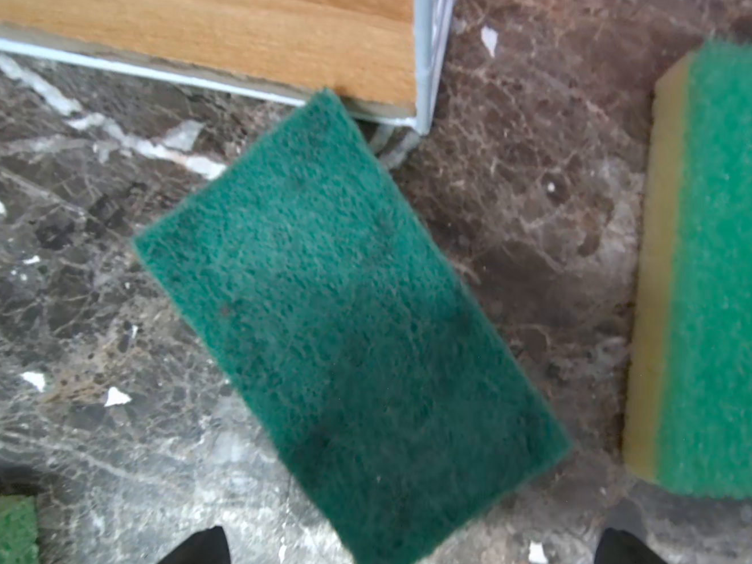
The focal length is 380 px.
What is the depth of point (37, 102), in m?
0.126
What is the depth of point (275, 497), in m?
0.131
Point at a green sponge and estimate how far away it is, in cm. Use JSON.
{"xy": [301, 268], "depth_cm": 11.0}
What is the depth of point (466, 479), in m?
0.111
